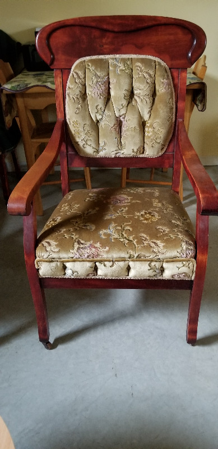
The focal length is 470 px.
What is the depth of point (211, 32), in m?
2.98
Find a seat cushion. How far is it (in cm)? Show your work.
Pixel: (118, 236)
Endpoints: (38, 238), (193, 233)
Apparent span = √((193 − 38)² + (238 − 233)²) = 155 px
Physical span ≈ 52.8 cm
Depth = focal length × physical span ÷ apparent span = 470 × 52.8 ÷ 155 = 160.1 cm
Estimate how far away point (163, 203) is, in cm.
177.8
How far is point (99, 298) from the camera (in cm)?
206.4
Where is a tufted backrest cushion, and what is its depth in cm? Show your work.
Pixel: (120, 106)
Endpoints: (65, 102), (174, 111)
Apparent span = √((174 − 65)² + (111 − 102)²) = 109 px
Physical span ≈ 43.3 cm
Depth = focal length × physical span ÷ apparent span = 470 × 43.3 ÷ 109 = 186.7 cm
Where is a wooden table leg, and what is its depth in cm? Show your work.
Pixel: (28, 143)
Endpoints: (18, 93), (40, 214)
Apparent span = √((40 − 18)² + (214 − 93)²) = 123 px
Physical span ≈ 65.6 cm
Depth = focal length × physical span ÷ apparent span = 470 × 65.6 ÷ 123 = 250.7 cm
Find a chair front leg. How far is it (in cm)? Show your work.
Pixel: (35, 276)
Endpoints: (32, 206), (47, 348)
Apparent span = √((47 − 32)² + (348 − 206)²) = 143 px
Physical span ≈ 49.6 cm
Depth = focal length × physical span ÷ apparent span = 470 × 49.6 ÷ 143 = 163.0 cm
